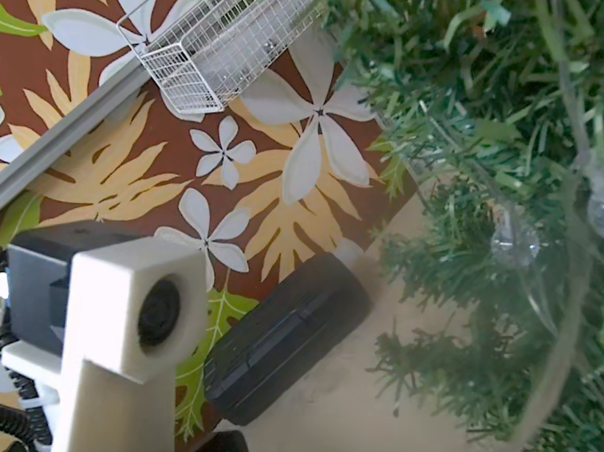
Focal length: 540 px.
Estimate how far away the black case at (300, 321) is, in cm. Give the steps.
True span: about 23.8 cm
Opposite edges: (212, 403), (352, 274)
Span in pixels = sqrt((352 - 212)^2 + (403 - 274)^2) = 190 px
Depth = focal length * true span / span in pixels = 540 * 23.8 / 190 = 67.6 cm
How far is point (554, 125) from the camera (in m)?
0.157
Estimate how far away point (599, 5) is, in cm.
11.8
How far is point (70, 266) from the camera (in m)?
0.137
